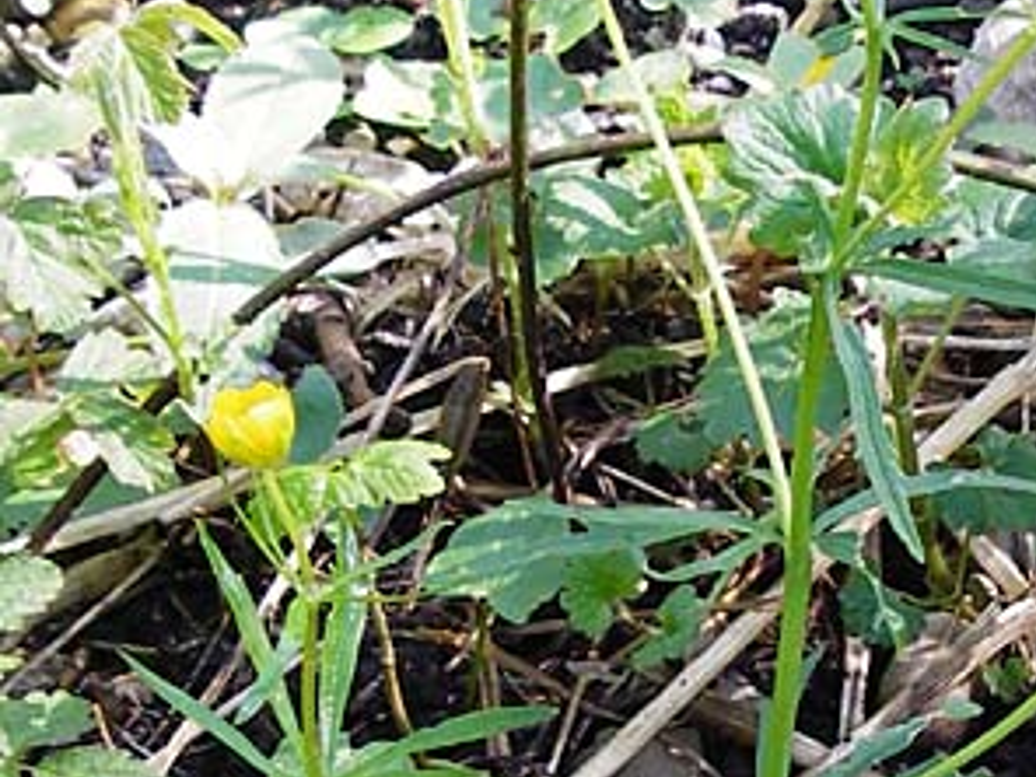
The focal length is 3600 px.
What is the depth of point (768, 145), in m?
0.493
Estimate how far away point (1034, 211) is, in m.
0.624
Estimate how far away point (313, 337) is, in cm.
69.5
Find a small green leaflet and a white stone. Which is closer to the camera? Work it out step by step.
Small green leaflet: pixel (561, 554), depth ≈ 52.8 cm
White stone: pixel (1034, 78), depth ≈ 72.7 cm
Compare the depths: 52.8 < 72.7
Closer to the camera: small green leaflet
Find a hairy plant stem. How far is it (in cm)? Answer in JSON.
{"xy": [666, 145], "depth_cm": 49.3}
